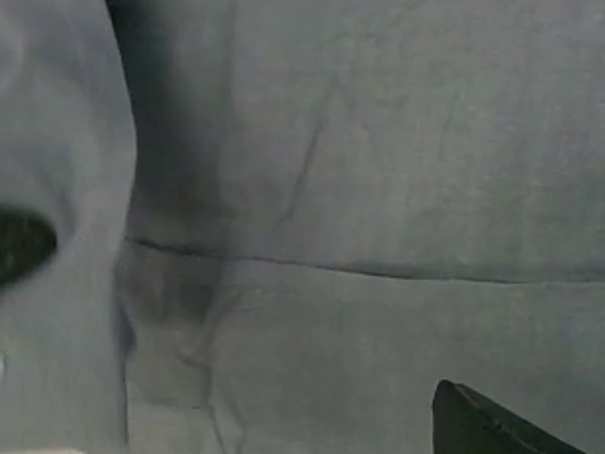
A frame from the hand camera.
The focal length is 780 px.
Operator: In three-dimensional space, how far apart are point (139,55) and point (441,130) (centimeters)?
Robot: ~13.5 centimeters
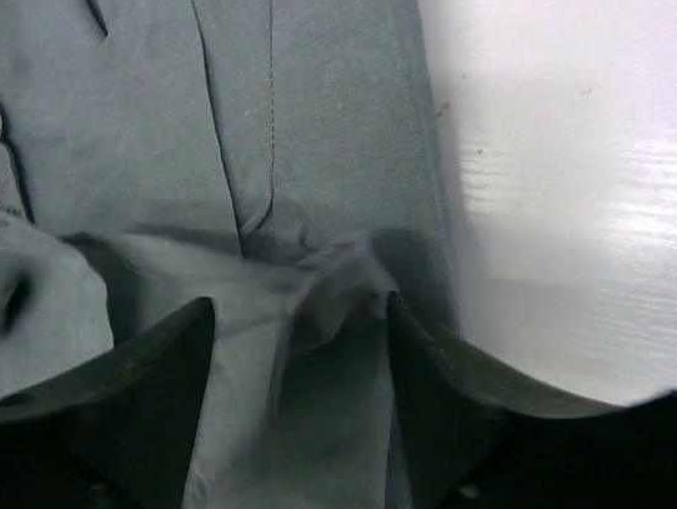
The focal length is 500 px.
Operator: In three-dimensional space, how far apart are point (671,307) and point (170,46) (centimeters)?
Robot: ~20.6 centimeters
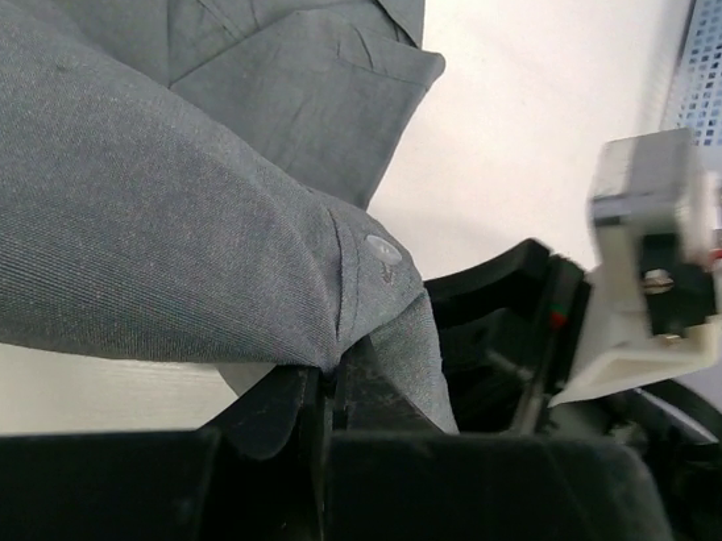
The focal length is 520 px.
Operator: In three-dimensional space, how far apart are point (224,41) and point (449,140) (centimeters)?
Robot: ~19.2 centimeters
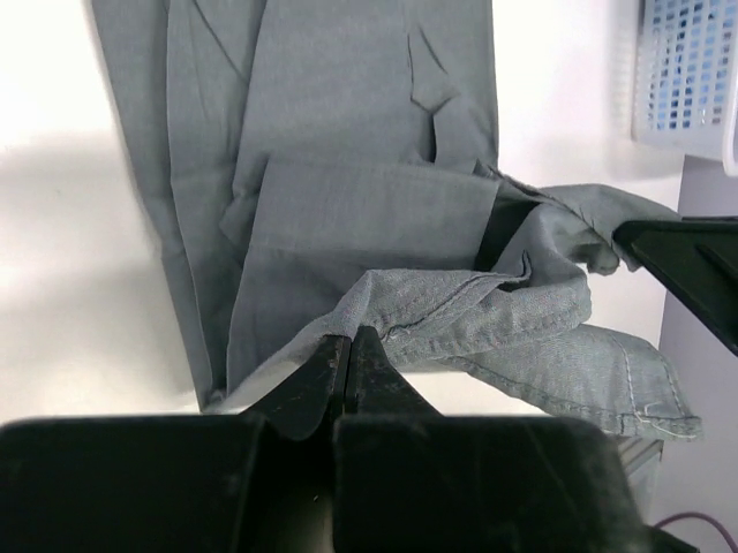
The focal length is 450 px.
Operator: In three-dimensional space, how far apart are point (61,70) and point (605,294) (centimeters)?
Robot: ~56.1 centimeters
